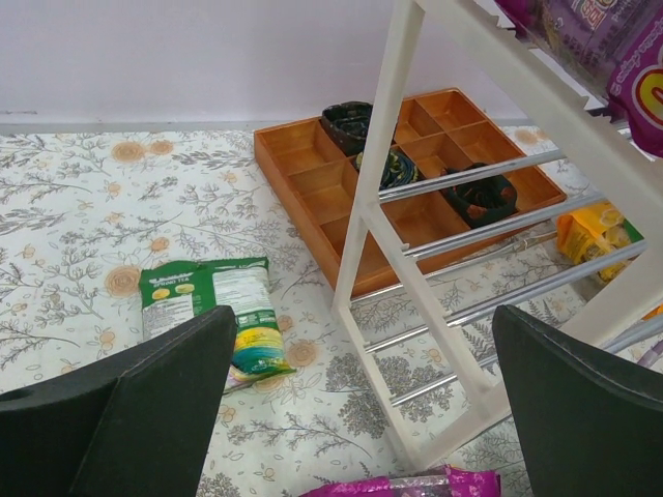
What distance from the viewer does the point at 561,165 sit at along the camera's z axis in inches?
27.33

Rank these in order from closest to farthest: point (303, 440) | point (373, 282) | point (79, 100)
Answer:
point (303, 440), point (373, 282), point (79, 100)

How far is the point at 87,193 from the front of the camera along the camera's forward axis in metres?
0.557

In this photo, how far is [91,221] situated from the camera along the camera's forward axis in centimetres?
53.3

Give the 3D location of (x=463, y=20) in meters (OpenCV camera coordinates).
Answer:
(0.055, -0.095, 0.181)

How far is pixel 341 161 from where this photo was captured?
57.3 centimetres

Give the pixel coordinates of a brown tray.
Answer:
(294, 166)

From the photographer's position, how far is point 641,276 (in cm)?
13.6

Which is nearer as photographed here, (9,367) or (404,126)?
(9,367)

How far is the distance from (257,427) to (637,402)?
393 mm

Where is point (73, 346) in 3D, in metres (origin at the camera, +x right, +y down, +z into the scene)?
(-0.245, 0.093, 0.444)

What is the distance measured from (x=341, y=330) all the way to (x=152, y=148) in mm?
358

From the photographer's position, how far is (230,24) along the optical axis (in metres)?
0.573

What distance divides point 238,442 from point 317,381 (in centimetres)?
9.0

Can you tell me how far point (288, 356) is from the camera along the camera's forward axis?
45.7cm

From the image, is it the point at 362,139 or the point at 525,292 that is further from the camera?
the point at 362,139

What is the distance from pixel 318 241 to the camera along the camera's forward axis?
1.641 feet

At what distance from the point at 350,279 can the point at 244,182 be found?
0.250 meters
